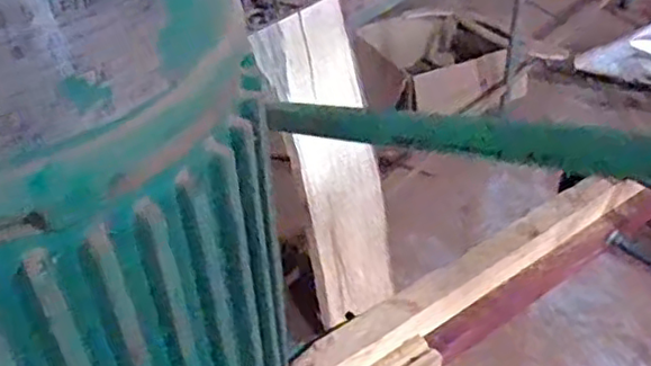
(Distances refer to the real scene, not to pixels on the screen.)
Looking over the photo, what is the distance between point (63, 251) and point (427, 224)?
189.8 cm

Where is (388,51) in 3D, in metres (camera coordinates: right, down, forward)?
(0.245, -0.507, 2.749)

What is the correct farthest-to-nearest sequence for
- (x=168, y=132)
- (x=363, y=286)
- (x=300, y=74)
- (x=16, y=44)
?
(x=363, y=286)
(x=300, y=74)
(x=168, y=132)
(x=16, y=44)

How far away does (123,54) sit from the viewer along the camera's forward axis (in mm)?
187

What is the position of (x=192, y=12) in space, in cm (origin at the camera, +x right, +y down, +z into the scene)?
(-3.9, -5.0, 21.2)

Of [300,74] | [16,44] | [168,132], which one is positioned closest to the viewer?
[16,44]

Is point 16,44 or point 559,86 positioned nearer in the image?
point 16,44

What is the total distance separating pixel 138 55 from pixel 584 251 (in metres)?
0.613

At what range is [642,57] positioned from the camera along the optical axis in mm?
2544

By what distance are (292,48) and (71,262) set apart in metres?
1.215

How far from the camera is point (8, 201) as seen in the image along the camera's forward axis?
0.600ft

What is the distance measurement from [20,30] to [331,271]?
1.462m

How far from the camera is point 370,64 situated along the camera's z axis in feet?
7.801

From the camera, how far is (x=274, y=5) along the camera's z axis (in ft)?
4.813

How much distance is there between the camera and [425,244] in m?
2.063

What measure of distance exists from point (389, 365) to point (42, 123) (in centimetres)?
45.9

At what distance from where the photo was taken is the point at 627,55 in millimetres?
2551

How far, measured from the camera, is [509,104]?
2.340 m

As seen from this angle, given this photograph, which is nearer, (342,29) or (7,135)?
(7,135)

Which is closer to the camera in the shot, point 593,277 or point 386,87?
point 593,277

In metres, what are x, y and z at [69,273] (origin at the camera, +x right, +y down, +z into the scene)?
(-0.074, 0.026, 0.204)

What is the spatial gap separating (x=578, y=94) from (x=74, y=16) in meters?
2.537

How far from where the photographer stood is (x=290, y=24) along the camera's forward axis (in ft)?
4.519
